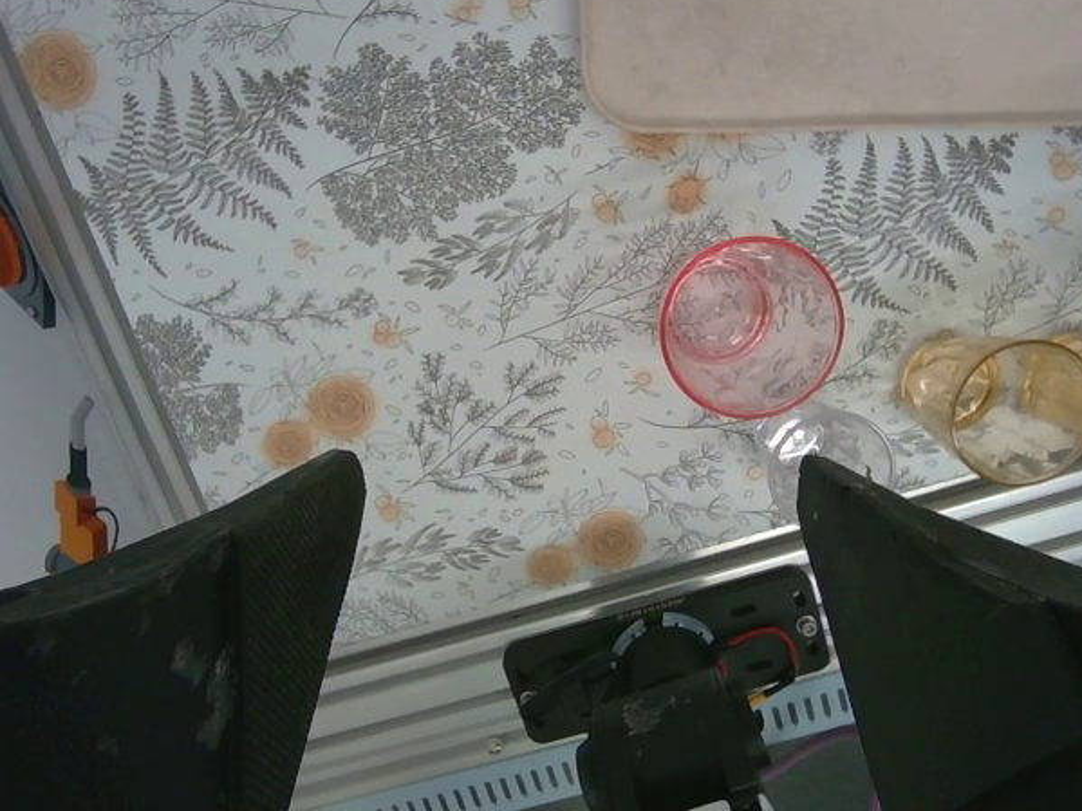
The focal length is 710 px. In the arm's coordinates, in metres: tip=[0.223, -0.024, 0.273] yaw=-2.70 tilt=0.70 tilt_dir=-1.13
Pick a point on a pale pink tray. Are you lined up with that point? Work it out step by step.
Pale pink tray: at (705, 35)
Going straight down, the gripper lands at: (584, 335)
Error right in the image ≈ 0.066 m
Error up in the image ≈ 0.162 m
Image right, in the arm's axes = (cos(yaw), sin(yaw)) = (cos(-2.70), sin(-2.70)) = (-0.904, -0.427)
Image up, in the arm's axes = (-sin(yaw), cos(yaw)) = (0.427, -0.904)
Move = error right × image right + error up × image up = 0.066 × (-0.904, -0.427) + 0.162 × (0.427, -0.904) = (0.010, -0.175) m
New position = tip + move = (0.223, -0.024) + (0.010, -0.175) = (0.233, -0.199) m
Distance to move = √(0.010² + (-0.175)²) = 0.175 m
Lined up (within 0.02 m)? 0.175 ≥ 0.02, so no
